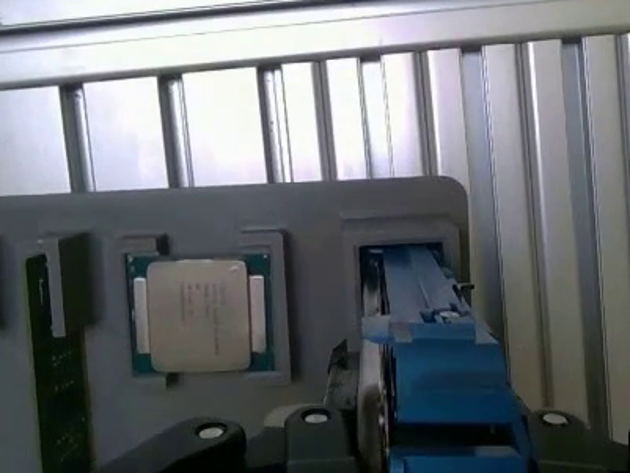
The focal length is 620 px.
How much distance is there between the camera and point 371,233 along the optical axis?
0.695 ft

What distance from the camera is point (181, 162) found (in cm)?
24.9

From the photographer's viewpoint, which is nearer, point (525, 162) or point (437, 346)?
point (437, 346)

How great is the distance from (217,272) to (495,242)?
0.109 metres

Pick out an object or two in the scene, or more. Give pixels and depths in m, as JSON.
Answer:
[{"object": "blue bracket", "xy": [445, 421], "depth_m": 0.102}]

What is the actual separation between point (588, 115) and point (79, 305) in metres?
0.209

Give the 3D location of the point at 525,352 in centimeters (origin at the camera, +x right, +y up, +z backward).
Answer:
(8.6, -4.7, -24.8)

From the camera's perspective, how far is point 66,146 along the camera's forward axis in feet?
0.823

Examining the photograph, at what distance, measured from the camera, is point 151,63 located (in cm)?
24.3

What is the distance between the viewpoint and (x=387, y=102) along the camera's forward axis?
0.239 m

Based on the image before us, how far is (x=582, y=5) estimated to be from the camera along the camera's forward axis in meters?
0.227

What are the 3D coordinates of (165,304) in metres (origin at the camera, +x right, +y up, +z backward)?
(-0.054, -0.024, -0.234)

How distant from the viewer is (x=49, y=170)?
0.253 m

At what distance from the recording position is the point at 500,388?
0.105 m

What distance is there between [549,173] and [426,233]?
0.064 meters

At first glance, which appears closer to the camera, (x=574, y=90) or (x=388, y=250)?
(x=388, y=250)

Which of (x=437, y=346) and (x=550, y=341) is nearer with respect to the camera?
(x=437, y=346)

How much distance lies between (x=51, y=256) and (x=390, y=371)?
6.10 inches
